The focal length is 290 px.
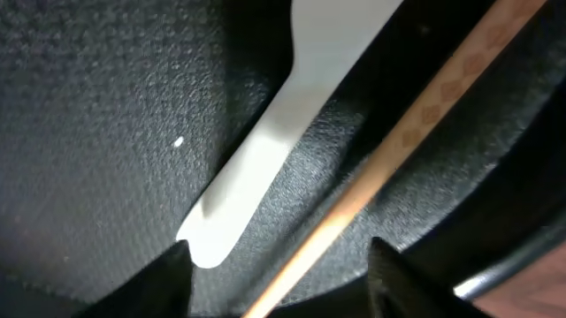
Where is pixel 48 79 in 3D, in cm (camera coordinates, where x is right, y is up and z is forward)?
(-7.9, 2.7, 9.7)

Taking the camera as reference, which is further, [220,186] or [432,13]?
[220,186]

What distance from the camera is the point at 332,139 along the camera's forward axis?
0.092m

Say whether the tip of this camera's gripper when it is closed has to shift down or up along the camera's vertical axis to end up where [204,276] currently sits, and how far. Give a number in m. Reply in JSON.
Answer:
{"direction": "down", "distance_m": 0.024}

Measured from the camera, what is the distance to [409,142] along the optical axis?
8.1 centimetres

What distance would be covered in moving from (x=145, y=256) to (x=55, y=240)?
4.9cm

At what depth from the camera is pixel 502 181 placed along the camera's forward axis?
0.302 feet

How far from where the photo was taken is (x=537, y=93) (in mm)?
78

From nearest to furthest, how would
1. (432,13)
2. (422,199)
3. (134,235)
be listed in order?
(432,13)
(422,199)
(134,235)

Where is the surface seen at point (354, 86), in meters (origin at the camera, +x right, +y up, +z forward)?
(0.021, 0.021, 0.083)

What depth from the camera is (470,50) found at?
6.9cm

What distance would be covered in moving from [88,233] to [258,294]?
8.7 centimetres

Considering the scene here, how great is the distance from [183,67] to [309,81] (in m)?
0.039

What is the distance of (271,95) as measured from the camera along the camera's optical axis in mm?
88

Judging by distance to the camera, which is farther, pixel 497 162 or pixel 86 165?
pixel 86 165

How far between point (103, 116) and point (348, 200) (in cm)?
8.9

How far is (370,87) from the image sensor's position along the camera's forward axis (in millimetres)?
82

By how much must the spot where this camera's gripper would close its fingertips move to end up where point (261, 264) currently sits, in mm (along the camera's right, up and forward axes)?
(-8, -13, 35)

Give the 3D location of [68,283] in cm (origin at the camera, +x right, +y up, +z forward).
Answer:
(-12.2, -7.2, 16.3)

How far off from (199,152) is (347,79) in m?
0.056

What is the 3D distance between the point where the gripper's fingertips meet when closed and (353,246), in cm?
3.6

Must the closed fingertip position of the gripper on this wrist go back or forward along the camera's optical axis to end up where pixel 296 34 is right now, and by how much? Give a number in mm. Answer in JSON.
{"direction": "back", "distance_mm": 17}

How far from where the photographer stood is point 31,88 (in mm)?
100

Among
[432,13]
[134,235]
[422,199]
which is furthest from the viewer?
[134,235]

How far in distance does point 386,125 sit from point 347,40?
1.12 inches

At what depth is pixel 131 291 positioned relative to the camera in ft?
0.199
